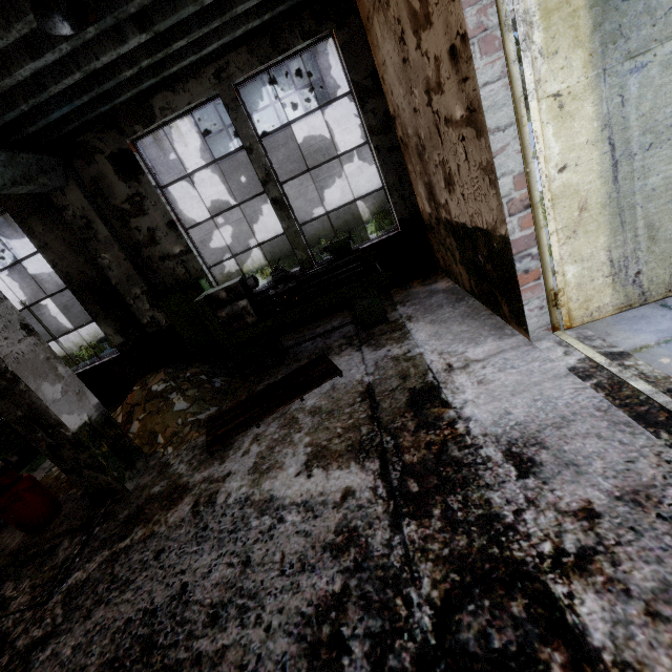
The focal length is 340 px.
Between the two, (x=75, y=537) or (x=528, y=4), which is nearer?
(x=528, y=4)

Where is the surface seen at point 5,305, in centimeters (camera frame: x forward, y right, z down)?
(374, -367, -34)

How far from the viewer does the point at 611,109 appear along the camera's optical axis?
267 cm

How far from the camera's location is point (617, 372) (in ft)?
9.22

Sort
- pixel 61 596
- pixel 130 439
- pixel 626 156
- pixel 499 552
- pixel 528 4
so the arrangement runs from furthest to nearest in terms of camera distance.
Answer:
pixel 130 439
pixel 61 596
pixel 626 156
pixel 528 4
pixel 499 552

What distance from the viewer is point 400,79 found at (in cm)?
437

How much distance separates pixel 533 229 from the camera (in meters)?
3.14

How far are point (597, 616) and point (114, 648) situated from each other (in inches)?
128

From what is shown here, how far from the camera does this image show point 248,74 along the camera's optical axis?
523 cm

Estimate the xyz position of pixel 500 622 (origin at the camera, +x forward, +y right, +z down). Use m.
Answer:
(1.78, 0.87, 1.52)

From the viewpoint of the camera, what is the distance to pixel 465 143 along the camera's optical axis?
328 cm

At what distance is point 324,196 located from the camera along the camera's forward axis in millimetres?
15211

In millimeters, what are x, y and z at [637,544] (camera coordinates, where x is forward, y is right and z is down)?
(1824, 1639, 1132)

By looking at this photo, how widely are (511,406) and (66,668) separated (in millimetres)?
4112

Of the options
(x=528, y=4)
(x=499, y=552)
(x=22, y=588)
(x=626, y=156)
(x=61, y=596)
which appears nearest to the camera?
(x=499, y=552)

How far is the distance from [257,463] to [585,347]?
3.55 meters

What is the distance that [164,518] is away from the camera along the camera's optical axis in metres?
3.60

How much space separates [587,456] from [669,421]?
1.96 feet

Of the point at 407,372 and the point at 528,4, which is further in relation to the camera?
the point at 407,372

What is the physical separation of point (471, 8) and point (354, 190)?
13335 mm

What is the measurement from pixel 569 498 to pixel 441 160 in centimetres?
373

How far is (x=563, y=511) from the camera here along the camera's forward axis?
2104 millimetres

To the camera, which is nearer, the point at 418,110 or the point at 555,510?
the point at 555,510
